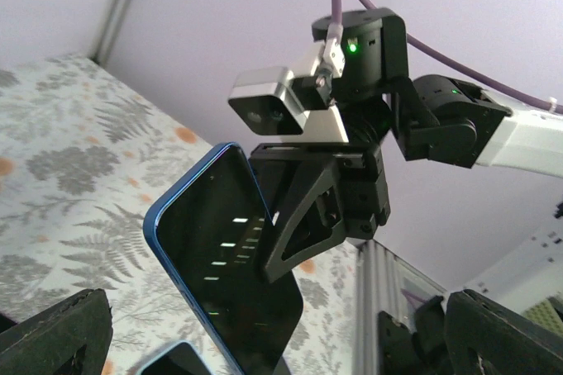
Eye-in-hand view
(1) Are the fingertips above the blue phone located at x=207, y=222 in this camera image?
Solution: No.
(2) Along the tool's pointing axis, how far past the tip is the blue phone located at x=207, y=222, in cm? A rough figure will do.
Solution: 8 cm.
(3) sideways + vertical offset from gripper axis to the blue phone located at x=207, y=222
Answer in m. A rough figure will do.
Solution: 0.03 m left, then 0.02 m down.
